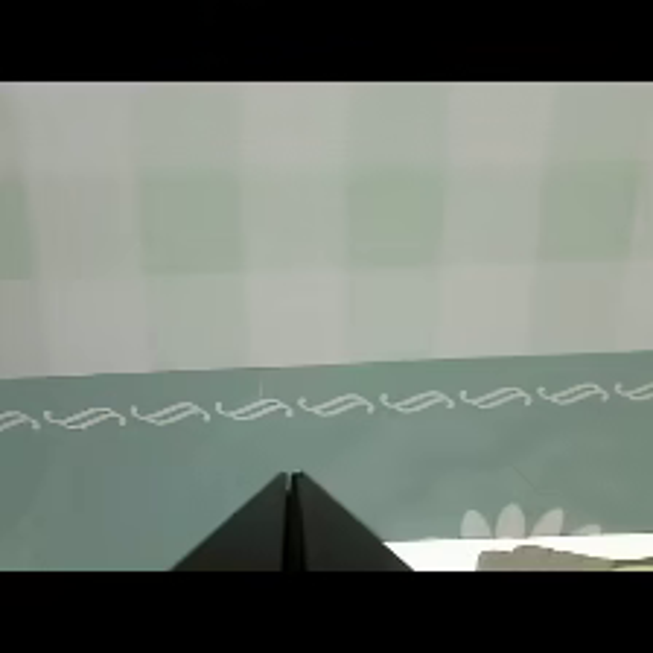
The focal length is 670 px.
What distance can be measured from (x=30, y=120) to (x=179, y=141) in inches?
2.15

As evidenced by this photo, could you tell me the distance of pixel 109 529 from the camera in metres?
0.31

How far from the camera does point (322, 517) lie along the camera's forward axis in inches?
6.26

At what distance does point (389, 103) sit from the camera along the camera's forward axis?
26.1cm

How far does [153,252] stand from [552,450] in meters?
0.21

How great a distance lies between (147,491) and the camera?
12.05 inches

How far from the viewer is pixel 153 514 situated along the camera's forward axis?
31.0 cm

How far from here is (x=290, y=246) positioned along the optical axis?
27.6 cm

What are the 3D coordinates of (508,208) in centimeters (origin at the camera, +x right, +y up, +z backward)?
(9.5, 6.5, -28.1)

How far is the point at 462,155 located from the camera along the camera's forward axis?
0.890 ft

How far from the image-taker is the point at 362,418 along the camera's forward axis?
0.31m

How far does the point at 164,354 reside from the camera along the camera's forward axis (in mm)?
286

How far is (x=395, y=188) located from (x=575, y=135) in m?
0.08

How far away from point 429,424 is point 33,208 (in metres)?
0.20

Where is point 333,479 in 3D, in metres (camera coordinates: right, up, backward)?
(0.024, -0.055, -0.315)

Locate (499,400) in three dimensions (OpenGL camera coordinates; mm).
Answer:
(101, -18, -312)

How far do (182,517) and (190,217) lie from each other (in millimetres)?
139

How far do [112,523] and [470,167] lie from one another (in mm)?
222
